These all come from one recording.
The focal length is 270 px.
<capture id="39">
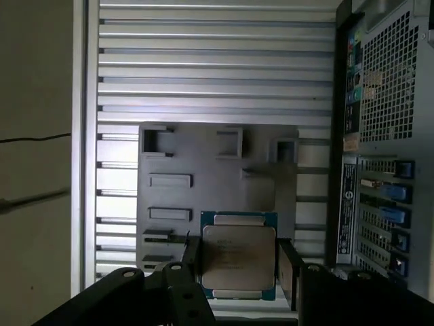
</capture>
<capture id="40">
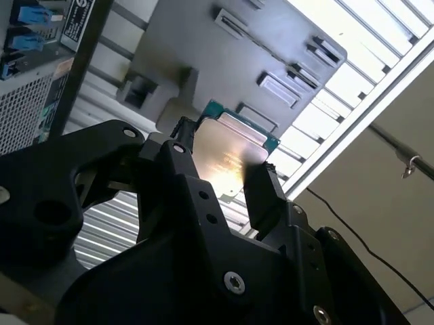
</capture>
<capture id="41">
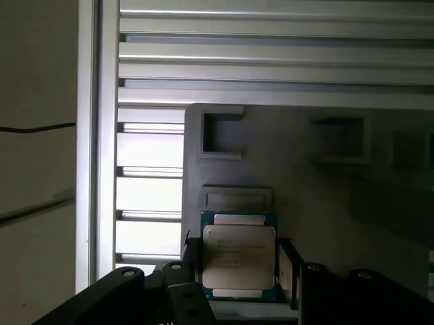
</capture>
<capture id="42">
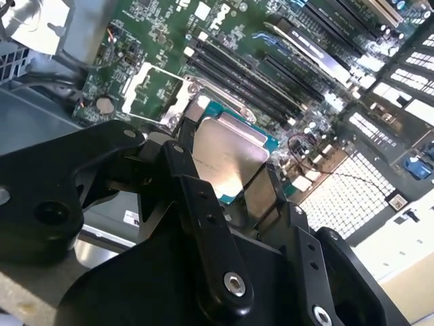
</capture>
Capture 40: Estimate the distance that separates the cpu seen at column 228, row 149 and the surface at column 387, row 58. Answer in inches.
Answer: 12.2 in.
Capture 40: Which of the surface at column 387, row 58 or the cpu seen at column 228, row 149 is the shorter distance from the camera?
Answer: The cpu seen at column 228, row 149.
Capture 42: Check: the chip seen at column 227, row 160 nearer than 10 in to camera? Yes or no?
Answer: Yes.
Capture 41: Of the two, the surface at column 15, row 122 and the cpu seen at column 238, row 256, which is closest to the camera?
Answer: The cpu seen at column 238, row 256.
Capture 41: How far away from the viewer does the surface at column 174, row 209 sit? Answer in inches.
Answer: 9.5 in.
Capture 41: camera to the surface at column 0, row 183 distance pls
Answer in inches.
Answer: 41.6 in.
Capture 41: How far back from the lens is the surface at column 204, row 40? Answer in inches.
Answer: 9.3 in.
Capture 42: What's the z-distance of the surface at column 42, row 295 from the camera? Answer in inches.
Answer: 2.1 in.
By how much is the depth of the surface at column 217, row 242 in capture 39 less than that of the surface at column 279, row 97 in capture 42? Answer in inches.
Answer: 6.3 in.
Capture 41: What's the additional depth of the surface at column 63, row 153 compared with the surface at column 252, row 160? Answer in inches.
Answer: 32.2 in.
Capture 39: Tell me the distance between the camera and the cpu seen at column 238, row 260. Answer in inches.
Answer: 6.1 in.
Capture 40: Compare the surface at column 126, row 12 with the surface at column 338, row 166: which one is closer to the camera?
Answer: The surface at column 126, row 12.
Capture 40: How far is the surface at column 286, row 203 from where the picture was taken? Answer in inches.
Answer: 4.7 in.
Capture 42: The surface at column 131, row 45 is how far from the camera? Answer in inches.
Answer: 11.1 in.
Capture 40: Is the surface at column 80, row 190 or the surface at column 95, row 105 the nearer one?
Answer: The surface at column 80, row 190.
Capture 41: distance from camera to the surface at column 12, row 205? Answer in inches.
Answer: 41.7 in.
